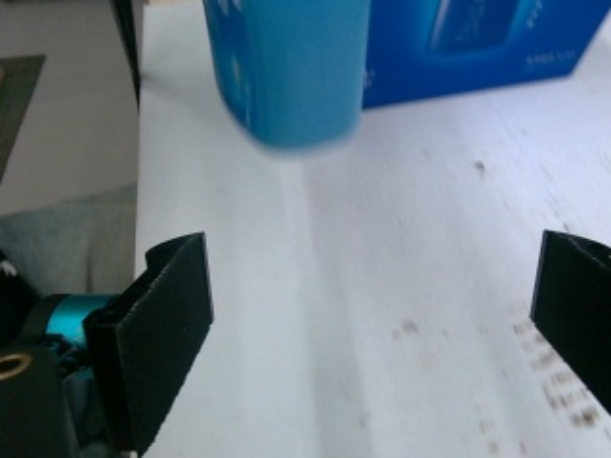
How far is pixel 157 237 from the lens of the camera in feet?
0.969

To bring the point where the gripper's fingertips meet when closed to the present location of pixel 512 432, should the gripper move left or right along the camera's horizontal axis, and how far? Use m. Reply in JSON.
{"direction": "right", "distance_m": 0.096}

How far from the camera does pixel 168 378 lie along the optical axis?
81 millimetres

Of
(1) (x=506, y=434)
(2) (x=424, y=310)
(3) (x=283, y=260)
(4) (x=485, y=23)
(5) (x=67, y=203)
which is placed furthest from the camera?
(5) (x=67, y=203)

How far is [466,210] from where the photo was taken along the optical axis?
294 millimetres

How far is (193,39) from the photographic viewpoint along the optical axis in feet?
1.396

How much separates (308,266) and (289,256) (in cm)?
1.5

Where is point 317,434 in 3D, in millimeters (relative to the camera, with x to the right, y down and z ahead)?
(7, 110, 221)

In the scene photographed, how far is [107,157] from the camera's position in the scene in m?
1.304

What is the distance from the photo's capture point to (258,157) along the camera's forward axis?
332 mm

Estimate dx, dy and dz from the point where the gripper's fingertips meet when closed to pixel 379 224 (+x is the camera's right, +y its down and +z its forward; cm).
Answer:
(3.7, -1.0, 18.0)

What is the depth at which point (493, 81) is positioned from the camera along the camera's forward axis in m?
0.350

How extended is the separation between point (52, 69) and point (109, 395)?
184.6 centimetres

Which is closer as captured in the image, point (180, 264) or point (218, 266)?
point (180, 264)

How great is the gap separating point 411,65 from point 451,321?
0.198 metres

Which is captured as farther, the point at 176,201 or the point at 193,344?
the point at 176,201

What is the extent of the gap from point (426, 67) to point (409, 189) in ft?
0.337

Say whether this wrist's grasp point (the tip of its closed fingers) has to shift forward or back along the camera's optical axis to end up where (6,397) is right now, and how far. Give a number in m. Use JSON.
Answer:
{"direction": "back", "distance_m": 0.057}

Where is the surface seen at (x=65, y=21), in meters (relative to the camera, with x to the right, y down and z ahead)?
(-0.974, -0.845, 1.732)

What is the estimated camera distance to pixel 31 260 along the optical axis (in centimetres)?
40.5

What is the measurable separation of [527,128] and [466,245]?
13.4 cm

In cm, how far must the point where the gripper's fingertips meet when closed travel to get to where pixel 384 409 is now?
14.9

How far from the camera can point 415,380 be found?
23.3 cm

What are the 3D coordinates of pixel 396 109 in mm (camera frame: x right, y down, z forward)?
(79, -103, 355)

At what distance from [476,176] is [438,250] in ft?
0.250

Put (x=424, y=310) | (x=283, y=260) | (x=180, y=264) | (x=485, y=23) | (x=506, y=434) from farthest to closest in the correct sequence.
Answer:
(x=485, y=23) > (x=283, y=260) > (x=424, y=310) > (x=506, y=434) > (x=180, y=264)

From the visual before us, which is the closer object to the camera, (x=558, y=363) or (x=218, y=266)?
(x=558, y=363)
